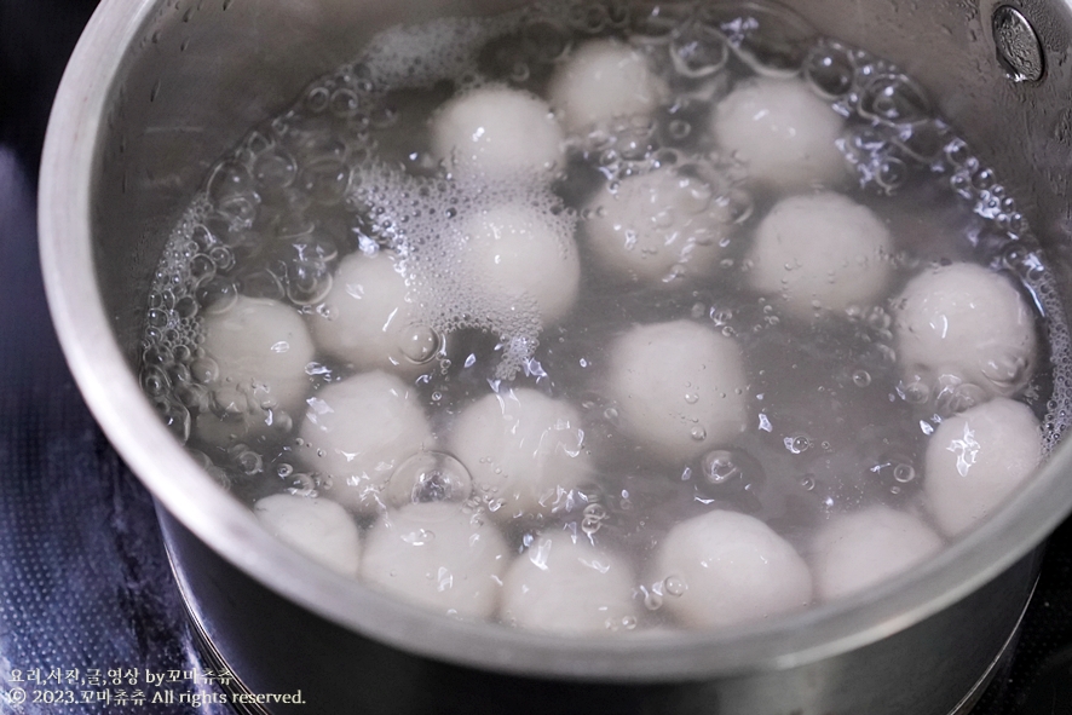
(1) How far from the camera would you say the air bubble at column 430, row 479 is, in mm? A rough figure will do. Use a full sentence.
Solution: Relative to the camera, the air bubble at column 430, row 479 sits at a depth of 304 mm.
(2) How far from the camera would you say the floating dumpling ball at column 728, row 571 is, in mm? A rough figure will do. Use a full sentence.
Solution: Relative to the camera, the floating dumpling ball at column 728, row 571 sits at a depth of 283 mm.
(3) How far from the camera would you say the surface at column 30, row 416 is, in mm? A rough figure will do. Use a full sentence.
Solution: Relative to the camera, the surface at column 30, row 416 sits at a depth of 326 mm.
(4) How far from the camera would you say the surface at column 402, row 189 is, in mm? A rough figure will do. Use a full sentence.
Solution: Relative to the camera, the surface at column 402, row 189 sits at a depth of 346 mm.
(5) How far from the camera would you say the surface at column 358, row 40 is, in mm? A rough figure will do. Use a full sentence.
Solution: Relative to the camera, the surface at column 358, row 40 sits at a depth of 358 mm.
